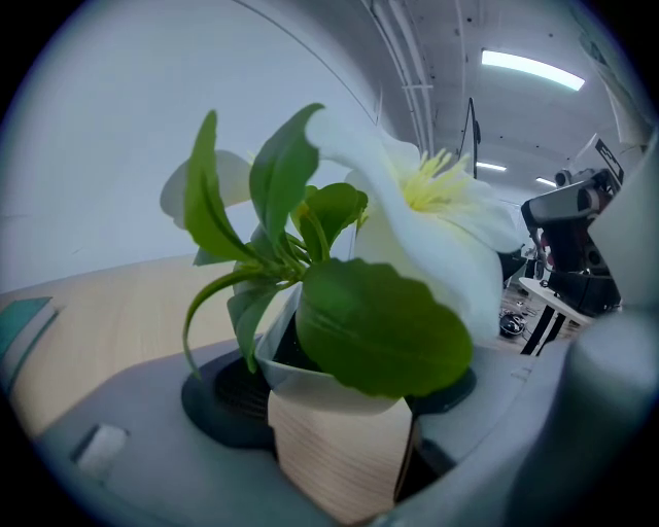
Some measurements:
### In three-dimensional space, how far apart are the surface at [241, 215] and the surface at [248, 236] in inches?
3.9 inches.

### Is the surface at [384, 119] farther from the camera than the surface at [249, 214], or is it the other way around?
The surface at [384, 119].

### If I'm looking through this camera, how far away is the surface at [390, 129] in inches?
67.7 inches.

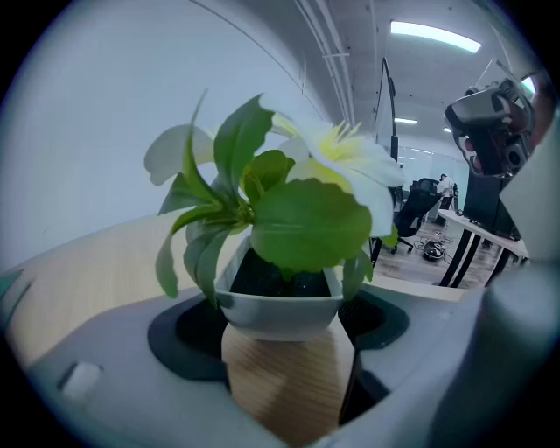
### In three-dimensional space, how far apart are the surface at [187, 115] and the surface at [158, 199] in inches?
16.7 inches.

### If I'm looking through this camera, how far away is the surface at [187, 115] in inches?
17.6 inches.

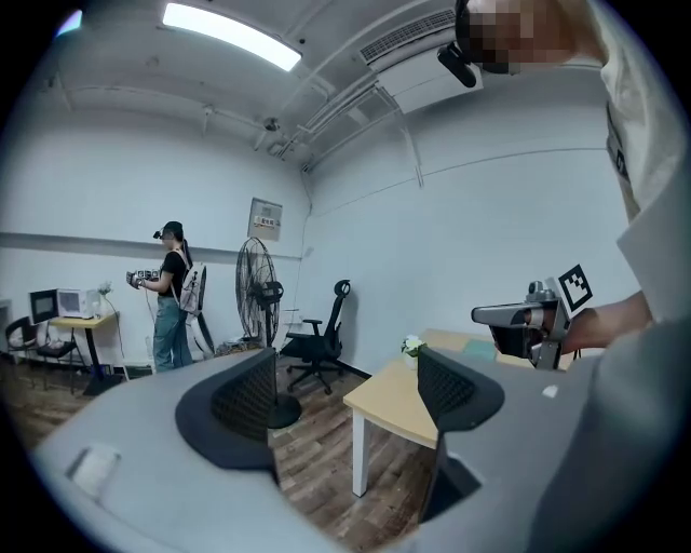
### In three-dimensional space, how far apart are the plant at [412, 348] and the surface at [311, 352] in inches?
43.7 inches.

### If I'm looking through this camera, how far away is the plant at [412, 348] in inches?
23.9 inches.

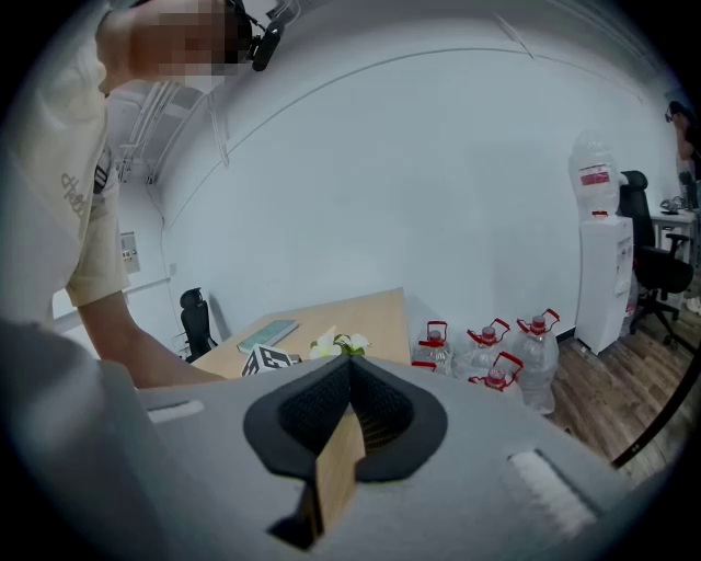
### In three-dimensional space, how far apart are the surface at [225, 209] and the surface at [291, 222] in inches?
27.6 inches.

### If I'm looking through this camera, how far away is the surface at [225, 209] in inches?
43.6 inches.

